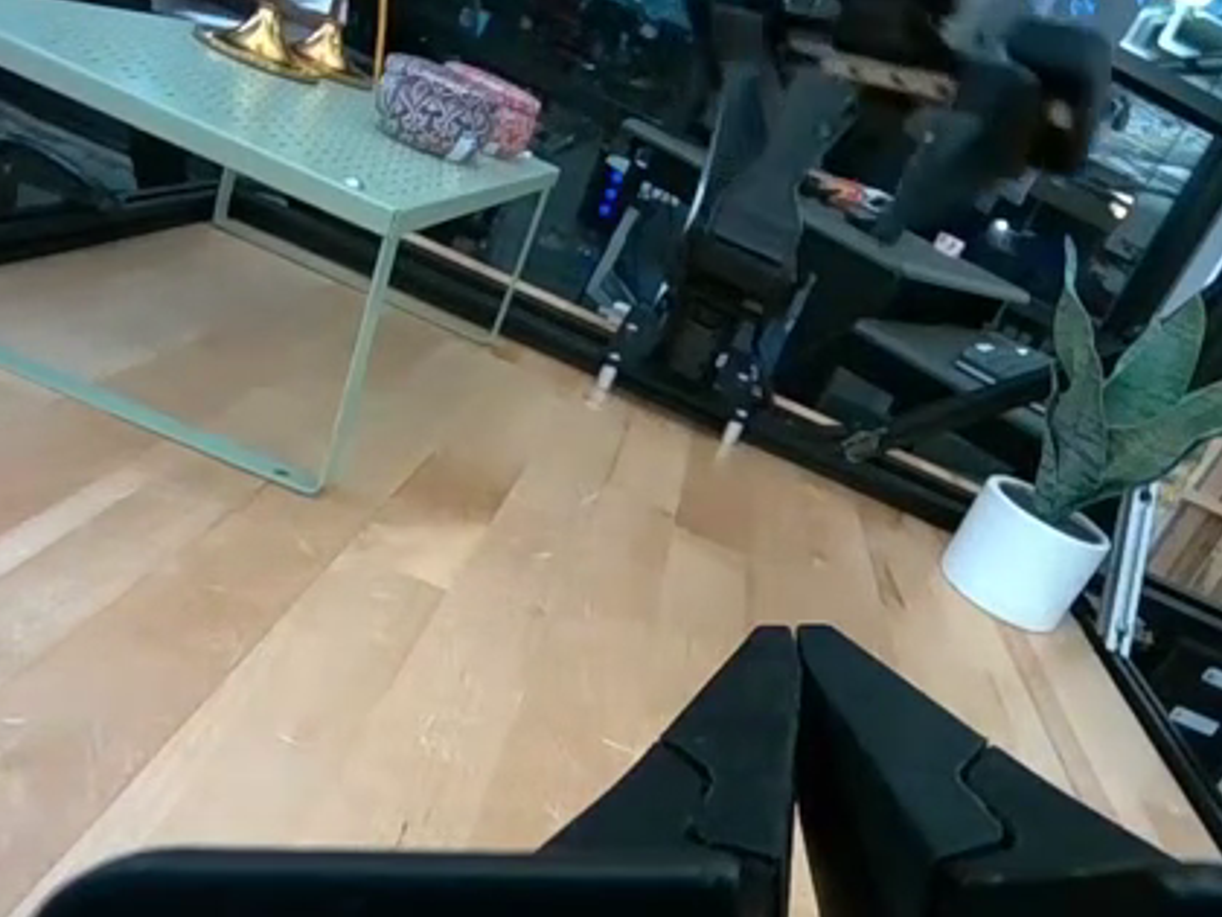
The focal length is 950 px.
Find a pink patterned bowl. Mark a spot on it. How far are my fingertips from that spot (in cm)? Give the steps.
Where the fingertips would meet: at (788, 666), depth ≈ 11.0 cm
Pink patterned bowl: at (432, 103), depth ≈ 48.7 cm
Forward = object depth - fingertip depth = 48.7 - 11.0 = 37.7 cm
Right of the fingertips ≈ -15.0 cm
Down from the fingertips ≈ -22.6 cm
Straight-line distance = √(forward² + right² + down²) = √(37.7² + (-15.0)² + (-22.6)²) = 46.4 cm
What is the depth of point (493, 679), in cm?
36.6
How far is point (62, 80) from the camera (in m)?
0.36
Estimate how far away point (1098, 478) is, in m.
0.65
